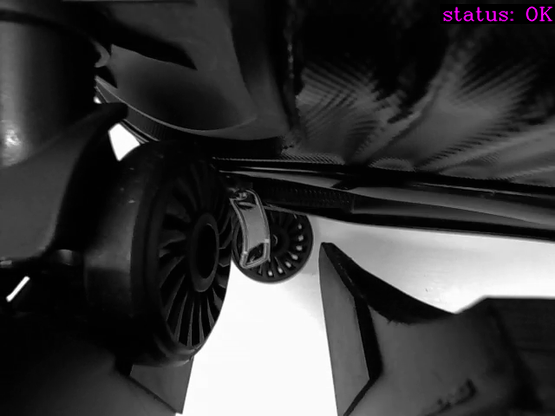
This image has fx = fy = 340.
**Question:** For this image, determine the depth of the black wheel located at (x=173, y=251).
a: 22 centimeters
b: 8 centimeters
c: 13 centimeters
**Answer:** b: 8 centimeters

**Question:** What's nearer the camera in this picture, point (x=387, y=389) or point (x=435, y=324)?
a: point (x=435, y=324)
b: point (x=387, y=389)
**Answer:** a: point (x=435, y=324)

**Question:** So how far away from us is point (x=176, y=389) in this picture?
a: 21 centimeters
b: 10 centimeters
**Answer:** b: 10 centimeters

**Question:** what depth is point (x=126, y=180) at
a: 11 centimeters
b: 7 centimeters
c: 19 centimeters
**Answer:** b: 7 centimeters

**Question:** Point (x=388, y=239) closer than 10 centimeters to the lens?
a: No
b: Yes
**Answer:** a: No

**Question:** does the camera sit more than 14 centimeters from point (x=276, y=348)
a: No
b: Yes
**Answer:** b: Yes

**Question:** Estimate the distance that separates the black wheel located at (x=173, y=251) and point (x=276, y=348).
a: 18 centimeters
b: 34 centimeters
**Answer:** a: 18 centimeters

